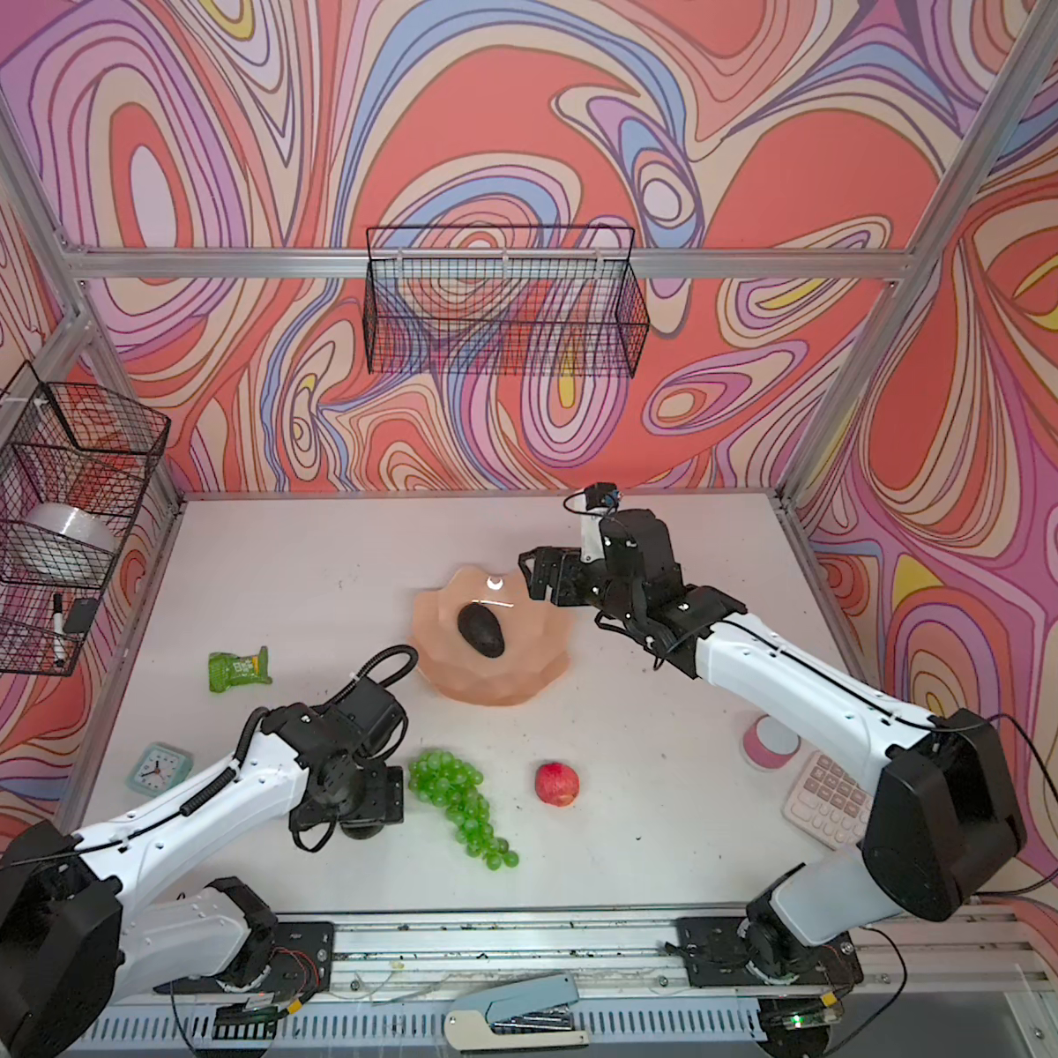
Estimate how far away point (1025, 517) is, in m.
0.763
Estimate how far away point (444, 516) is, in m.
1.270
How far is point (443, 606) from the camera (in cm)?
103.6
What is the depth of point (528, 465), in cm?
124.6
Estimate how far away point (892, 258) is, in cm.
92.3
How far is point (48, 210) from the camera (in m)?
0.852
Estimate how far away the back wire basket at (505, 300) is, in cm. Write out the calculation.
Edges: (505, 225), (505, 374)
Real size: about 23.3 cm
Size in pixels = 374 - 225 = 149 px
Focal length: about 650 px
Distance from the camera = focal length * real size / size in pixels = 650 * 23.3 / 149 = 101.6 cm
